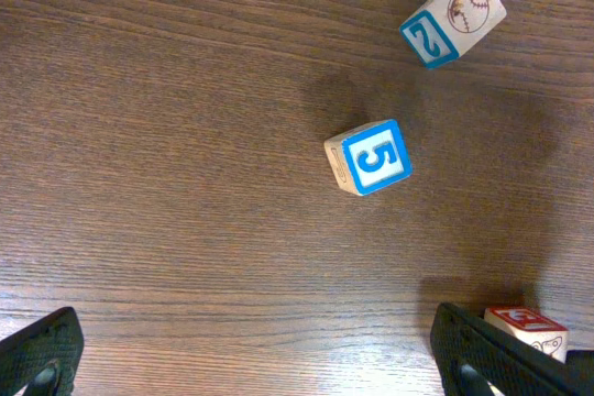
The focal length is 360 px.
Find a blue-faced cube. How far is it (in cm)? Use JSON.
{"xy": [366, 154], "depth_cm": 17.6}
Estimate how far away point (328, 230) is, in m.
0.211
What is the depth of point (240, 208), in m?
0.205
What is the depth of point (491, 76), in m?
0.208
